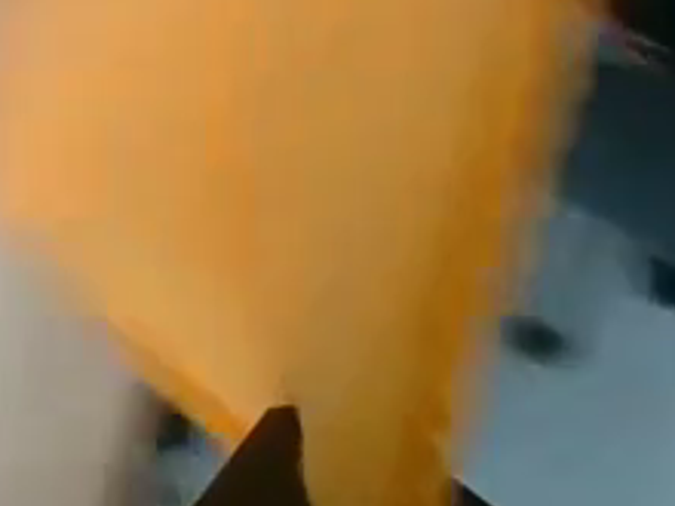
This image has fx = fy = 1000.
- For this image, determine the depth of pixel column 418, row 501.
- It's roughly 77 millimetres from the lens.
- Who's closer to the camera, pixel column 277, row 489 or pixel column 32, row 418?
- Pixel column 277, row 489, by the look of it.
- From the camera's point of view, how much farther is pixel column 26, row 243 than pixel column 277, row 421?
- 233 millimetres more distance.
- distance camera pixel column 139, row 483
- About 355 millimetres.
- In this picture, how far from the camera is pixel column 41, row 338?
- 335 millimetres.
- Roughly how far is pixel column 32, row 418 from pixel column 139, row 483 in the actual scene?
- Looks like 47 millimetres.
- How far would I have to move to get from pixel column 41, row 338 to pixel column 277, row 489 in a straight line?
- Looks like 272 millimetres.
